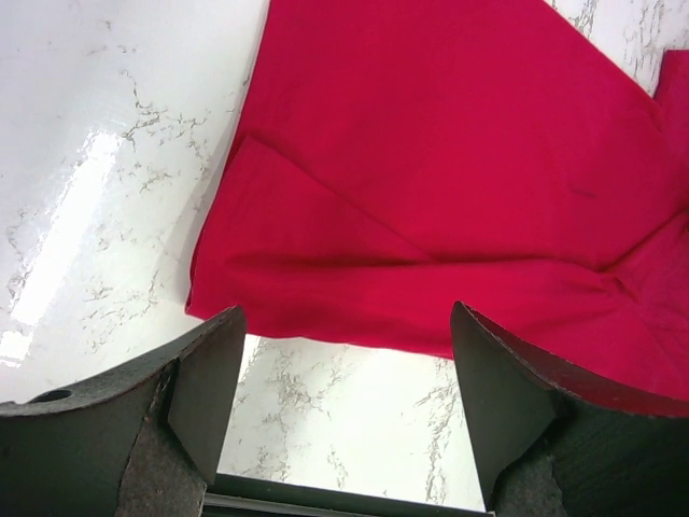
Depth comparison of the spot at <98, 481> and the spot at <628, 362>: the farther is the spot at <628, 362>.
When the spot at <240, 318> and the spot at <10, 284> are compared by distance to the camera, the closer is the spot at <240, 318>.
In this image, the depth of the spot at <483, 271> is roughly 36.8 centimeters.
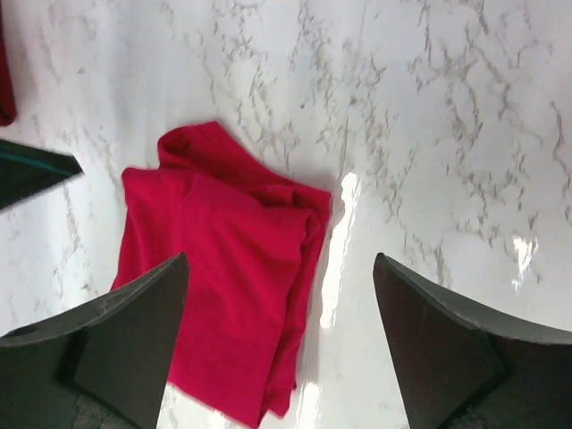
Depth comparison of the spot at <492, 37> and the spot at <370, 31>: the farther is the spot at <370, 31>.
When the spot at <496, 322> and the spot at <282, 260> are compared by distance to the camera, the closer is the spot at <496, 322>.
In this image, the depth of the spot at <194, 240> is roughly 25.8 centimeters.
